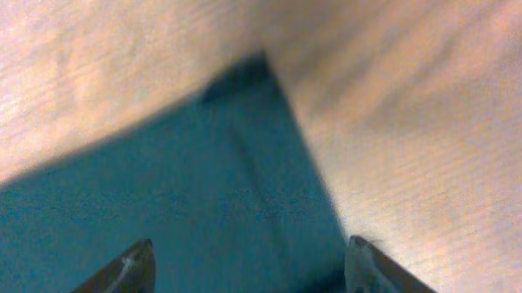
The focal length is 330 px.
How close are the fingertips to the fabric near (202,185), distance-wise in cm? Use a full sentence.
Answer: The distance from the fingertips to the fabric near (202,185) is 10.5 cm.
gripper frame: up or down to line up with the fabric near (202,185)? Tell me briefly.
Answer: It's down in the gripper's frame.
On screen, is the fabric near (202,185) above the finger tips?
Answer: Yes.
